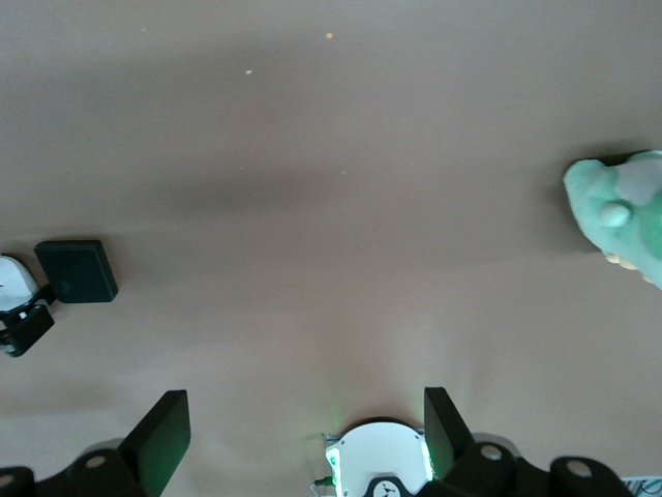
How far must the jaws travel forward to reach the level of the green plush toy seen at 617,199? 8.5 inches.
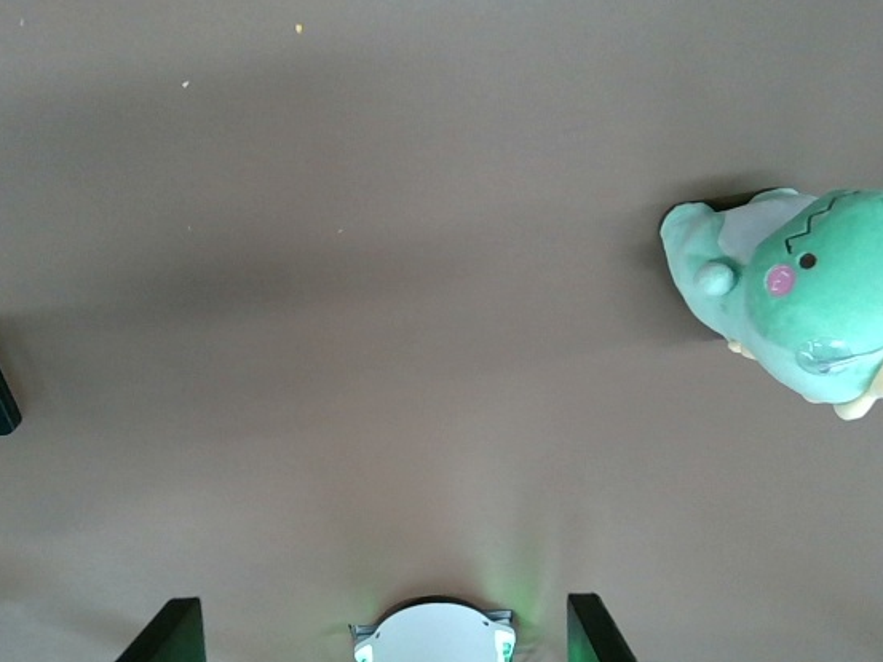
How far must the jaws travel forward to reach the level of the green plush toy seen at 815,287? 6.8 inches.
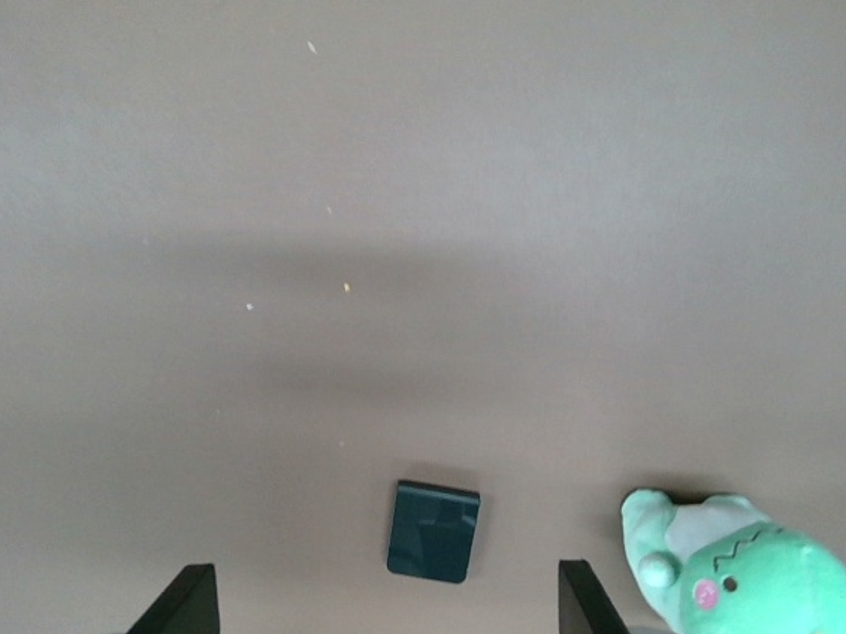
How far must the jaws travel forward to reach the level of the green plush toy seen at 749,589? 6.0 inches.
